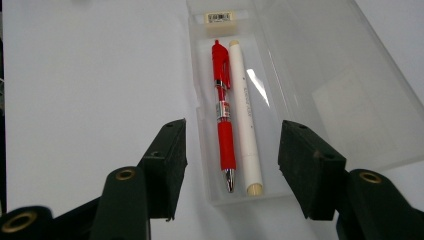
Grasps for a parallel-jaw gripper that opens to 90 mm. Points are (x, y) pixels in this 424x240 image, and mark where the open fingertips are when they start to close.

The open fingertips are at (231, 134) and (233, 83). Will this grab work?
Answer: No

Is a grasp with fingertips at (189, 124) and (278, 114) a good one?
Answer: Yes

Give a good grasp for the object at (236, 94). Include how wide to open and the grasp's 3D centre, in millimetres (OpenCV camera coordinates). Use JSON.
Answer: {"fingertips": [[203, 109], [261, 105]], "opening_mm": 52, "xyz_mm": [18, -11, 192]}

